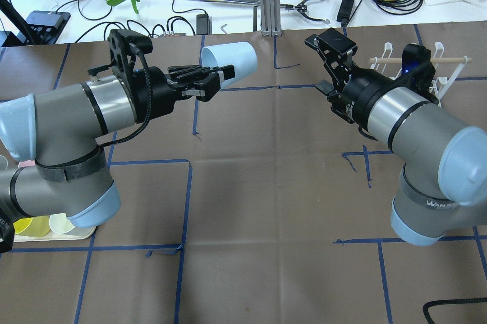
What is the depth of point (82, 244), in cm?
80.9
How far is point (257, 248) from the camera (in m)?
0.783
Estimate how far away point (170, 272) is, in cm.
77.3
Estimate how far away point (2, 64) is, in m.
1.093
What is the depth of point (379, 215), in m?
0.801
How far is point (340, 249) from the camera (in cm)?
77.3
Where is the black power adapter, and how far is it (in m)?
(204, 23), 1.204 m
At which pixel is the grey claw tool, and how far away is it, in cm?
(301, 7), 120.9 cm
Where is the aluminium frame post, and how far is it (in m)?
(271, 26), 1.032 m
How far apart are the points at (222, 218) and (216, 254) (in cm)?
9.2
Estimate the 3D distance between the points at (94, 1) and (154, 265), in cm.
115.7
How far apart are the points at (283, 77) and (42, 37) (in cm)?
98.3
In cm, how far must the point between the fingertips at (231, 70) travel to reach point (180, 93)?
12.1
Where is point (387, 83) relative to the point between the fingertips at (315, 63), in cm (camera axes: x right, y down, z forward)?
7.6, 6.7, -12.9
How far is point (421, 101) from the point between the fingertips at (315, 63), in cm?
22.0
